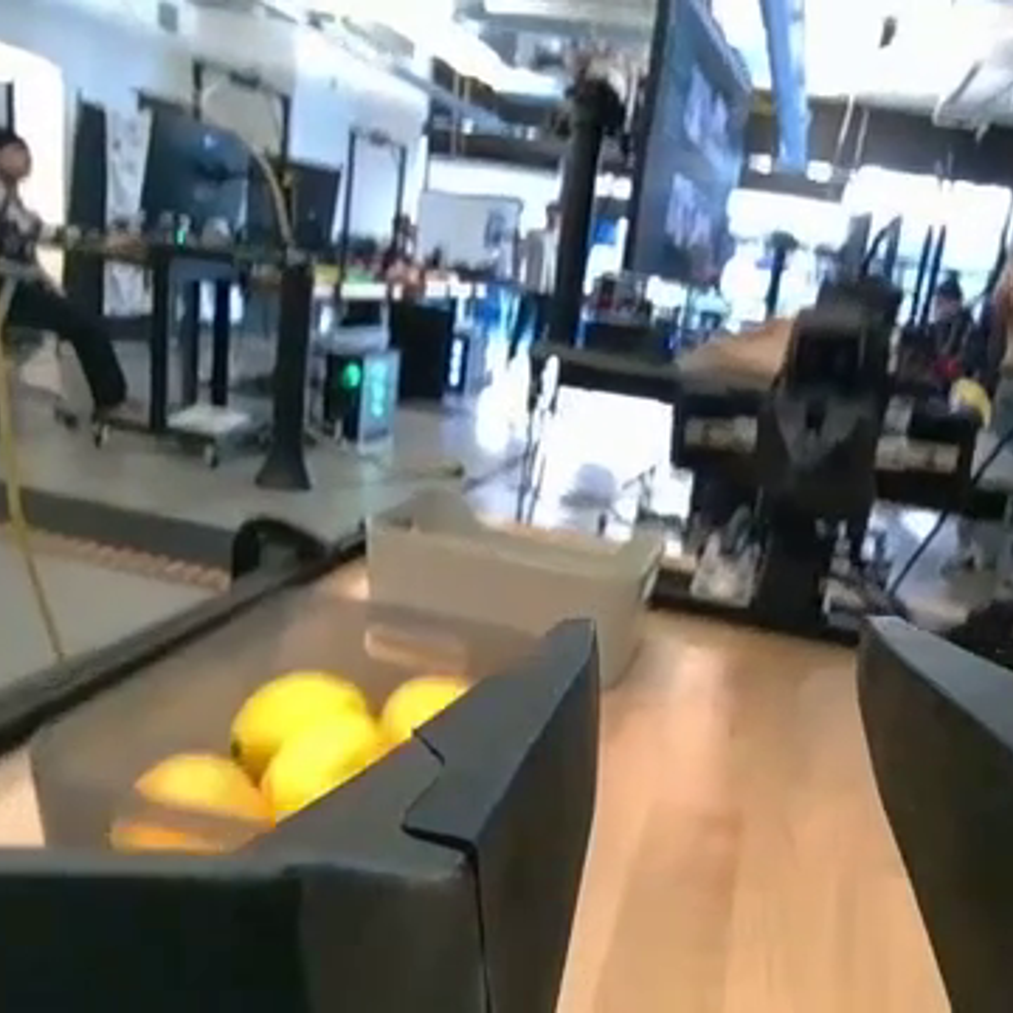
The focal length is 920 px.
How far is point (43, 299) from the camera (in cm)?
402.4
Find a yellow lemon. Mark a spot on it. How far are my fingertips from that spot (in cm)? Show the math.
Where the fingertips would meet: pixel (728, 676), depth ≈ 11.0 cm
Yellow lemon: pixel (302, 699), depth ≈ 41.8 cm
Forward = object depth − fingertip depth = 41.8 − 11.0 = 30.8 cm
Right of the fingertips ≈ -16.7 cm
Down from the fingertips ≈ 6.5 cm
Straight-line distance = √(forward² + right² + down²) = √(30.8² + (-16.7)² + 6.5²) = 35.6 cm
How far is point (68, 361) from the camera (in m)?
4.424
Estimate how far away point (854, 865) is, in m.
0.448
